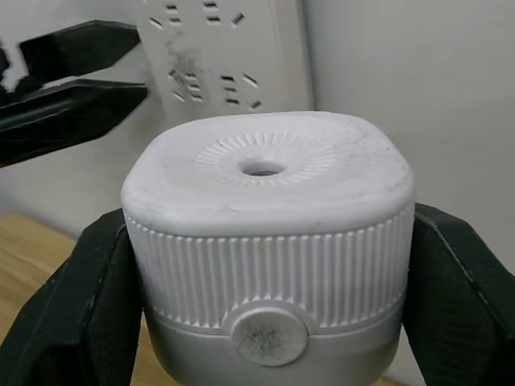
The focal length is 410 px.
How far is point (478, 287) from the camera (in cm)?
6.2
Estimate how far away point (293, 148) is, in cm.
9.2
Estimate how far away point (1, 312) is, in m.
0.451
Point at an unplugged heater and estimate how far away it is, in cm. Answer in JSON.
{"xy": [265, 245], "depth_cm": 6.5}
